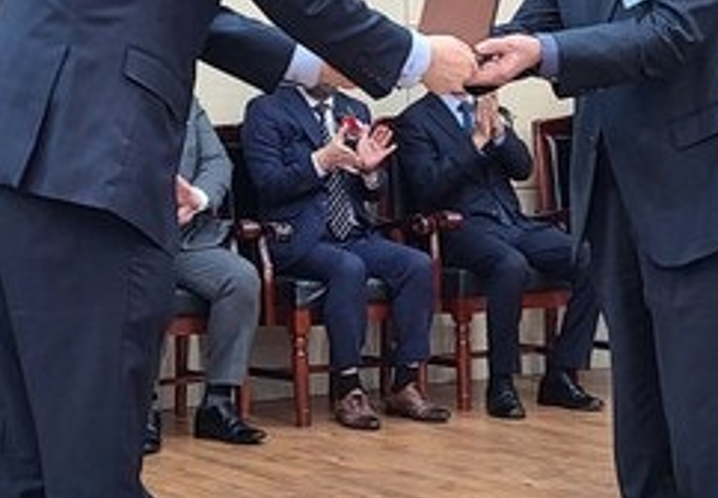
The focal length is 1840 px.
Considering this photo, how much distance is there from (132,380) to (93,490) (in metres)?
0.15

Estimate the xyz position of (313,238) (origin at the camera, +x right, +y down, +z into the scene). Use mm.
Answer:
(-145, -33, 5765)

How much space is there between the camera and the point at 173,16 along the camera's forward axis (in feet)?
7.80

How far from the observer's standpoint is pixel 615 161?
119 inches

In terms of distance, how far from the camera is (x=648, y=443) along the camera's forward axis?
3.13 metres

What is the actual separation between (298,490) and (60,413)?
241 centimetres

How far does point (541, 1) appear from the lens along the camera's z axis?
328cm

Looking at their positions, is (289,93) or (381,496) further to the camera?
(289,93)

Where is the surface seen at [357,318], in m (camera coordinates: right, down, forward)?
(-0.01, 0.22, 5.75)

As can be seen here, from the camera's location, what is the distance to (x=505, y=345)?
19.5 feet

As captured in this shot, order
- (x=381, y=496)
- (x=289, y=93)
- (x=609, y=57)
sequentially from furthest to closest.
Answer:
(x=289, y=93), (x=381, y=496), (x=609, y=57)

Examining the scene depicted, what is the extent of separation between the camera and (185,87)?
2419mm

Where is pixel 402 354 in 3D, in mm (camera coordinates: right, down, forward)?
(134, 331, 5829)

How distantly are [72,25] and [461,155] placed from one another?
3.89 meters

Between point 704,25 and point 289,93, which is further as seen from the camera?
point 289,93

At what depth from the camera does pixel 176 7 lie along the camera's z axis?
2380 millimetres

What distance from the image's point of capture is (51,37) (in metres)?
2.33

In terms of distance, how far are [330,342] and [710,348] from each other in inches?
114

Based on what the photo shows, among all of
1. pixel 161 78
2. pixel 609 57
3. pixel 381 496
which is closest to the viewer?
pixel 161 78

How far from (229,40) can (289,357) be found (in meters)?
3.74

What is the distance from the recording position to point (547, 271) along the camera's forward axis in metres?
6.11

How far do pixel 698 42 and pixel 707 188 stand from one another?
23 cm

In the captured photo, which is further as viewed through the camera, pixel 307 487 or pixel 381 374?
pixel 381 374
